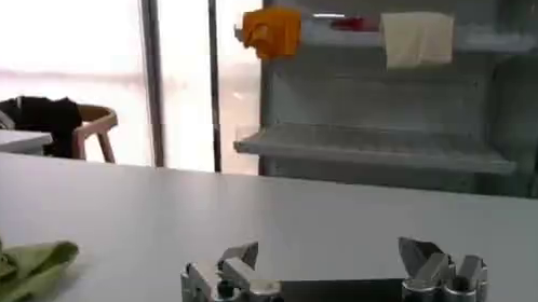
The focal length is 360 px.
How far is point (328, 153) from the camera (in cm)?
116.5
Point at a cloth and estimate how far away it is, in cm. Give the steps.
Pixel: (418, 32)
Edge pixels: (384, 41), (452, 38)
Apparent span = sqrt((452 - 384)^2 + (41 - 38)^2) = 68 px
Real span: about 19.4 cm
Depth = focal length * real span / apparent span = 360 * 19.4 / 68 = 102.7 cm
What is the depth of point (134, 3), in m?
1.807
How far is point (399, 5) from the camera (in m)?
1.384
